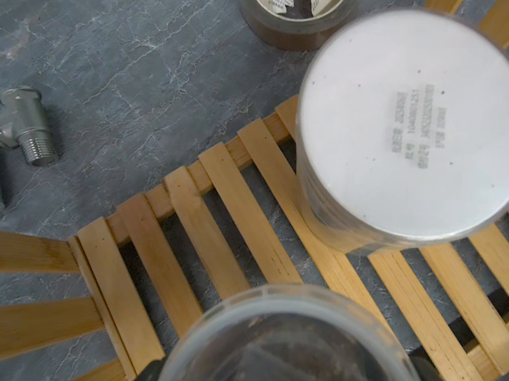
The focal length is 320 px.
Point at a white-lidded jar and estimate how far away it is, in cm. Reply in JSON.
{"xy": [419, 136], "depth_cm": 11.3}
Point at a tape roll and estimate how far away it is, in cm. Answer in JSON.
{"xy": [289, 34], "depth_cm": 23.9}
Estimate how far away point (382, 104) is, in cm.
11.6
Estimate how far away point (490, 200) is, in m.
0.110
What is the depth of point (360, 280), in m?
0.203
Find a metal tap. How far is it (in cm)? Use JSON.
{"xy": [18, 126], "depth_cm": 22.3}
